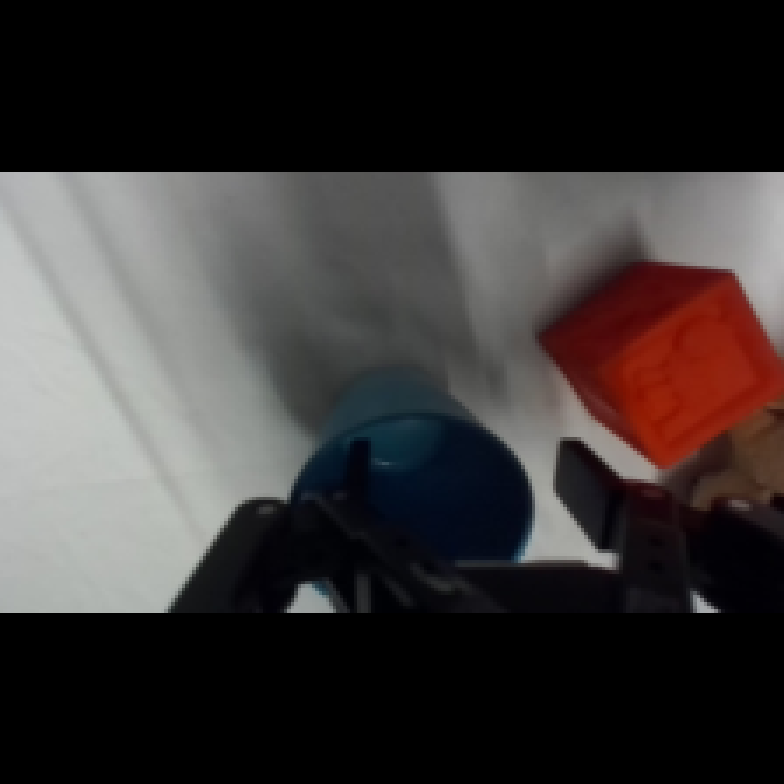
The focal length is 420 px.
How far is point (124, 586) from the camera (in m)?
0.234
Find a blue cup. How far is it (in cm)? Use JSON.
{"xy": [435, 474], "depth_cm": 18.6}
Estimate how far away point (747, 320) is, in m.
0.147
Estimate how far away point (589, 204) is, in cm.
17.7
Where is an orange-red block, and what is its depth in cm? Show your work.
Position in the image: (666, 358)
Endpoints: (618, 281), (724, 433)
Size in the image = √((724 - 618)² + (433 - 281)²) = 185 px
Actual size ≈ 7.2 cm
Depth = focal length · actual size / size in the image = 420 · 7.2 / 185 = 16.3 cm
